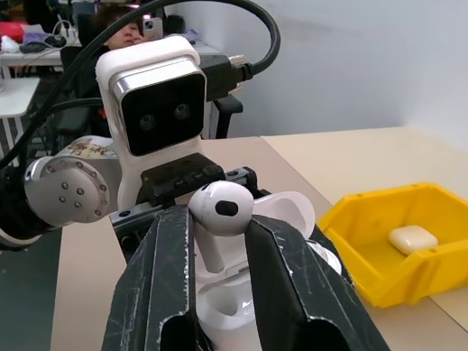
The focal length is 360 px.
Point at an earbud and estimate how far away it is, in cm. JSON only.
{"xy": [223, 205], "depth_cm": 9.7}
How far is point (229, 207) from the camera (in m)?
0.097
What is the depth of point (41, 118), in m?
0.236
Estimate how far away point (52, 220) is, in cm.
28.5
